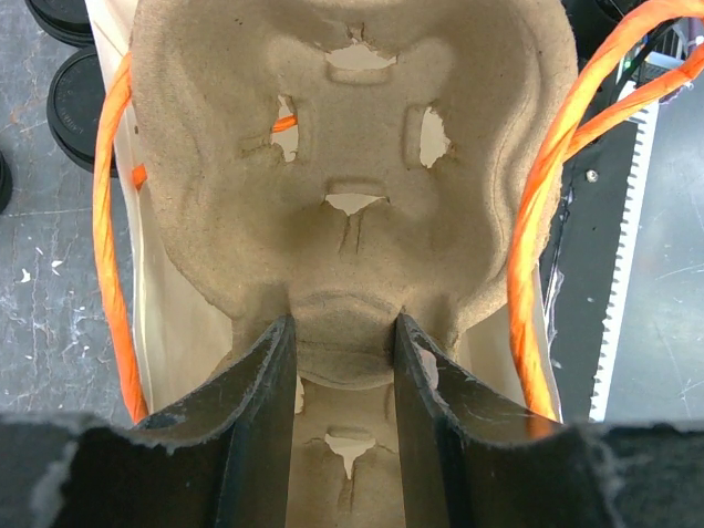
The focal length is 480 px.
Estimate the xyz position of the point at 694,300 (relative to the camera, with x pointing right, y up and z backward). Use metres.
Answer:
(0.300, -0.032, -0.416)

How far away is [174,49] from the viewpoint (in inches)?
4.30

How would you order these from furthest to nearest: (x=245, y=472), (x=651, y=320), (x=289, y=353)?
(x=651, y=320) → (x=289, y=353) → (x=245, y=472)

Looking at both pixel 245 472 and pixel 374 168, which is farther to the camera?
pixel 374 168

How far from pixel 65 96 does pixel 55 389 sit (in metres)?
0.22

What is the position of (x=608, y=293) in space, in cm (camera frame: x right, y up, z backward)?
(22.1, -2.6, -41.0)

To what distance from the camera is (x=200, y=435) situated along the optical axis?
6.3 centimetres

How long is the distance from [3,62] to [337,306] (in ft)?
1.42

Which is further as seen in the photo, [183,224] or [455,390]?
[183,224]

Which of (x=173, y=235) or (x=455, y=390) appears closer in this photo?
(x=455, y=390)

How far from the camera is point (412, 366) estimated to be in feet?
0.33

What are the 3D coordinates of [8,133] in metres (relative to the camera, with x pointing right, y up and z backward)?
(-0.285, 0.108, -0.393)

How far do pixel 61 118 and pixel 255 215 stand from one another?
224mm

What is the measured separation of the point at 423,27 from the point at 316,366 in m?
0.10

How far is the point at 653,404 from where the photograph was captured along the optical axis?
0.40 metres

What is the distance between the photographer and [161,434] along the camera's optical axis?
0.211ft

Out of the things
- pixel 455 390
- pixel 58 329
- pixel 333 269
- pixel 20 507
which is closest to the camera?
pixel 20 507

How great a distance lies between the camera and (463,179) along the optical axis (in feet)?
0.45

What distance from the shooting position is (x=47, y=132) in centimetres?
39.6

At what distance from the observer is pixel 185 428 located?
0.07 m

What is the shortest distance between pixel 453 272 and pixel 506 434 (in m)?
0.08

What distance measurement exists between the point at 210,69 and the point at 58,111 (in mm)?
236

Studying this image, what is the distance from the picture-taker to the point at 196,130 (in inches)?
4.70
